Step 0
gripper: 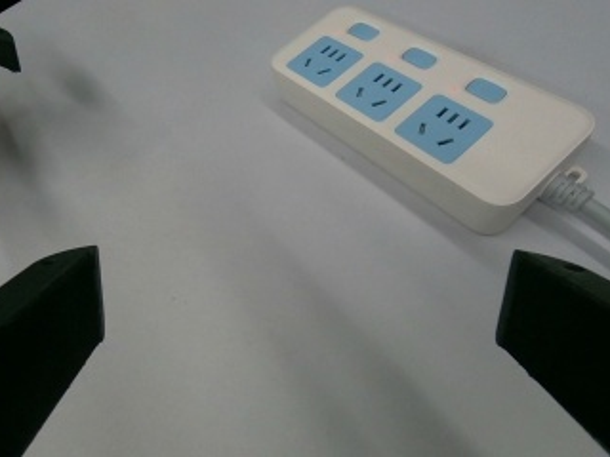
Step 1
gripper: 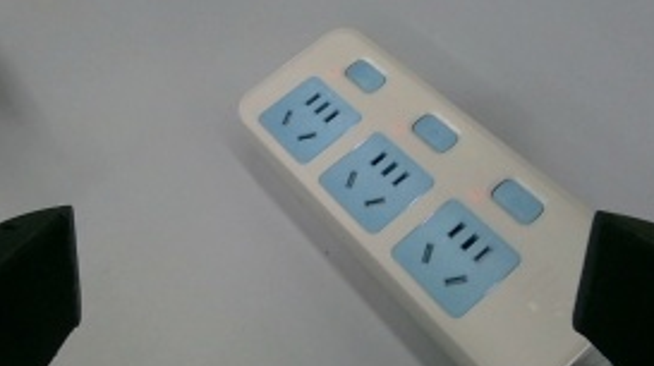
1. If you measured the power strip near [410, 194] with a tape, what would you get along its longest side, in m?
0.162
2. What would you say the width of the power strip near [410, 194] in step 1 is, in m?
0.070
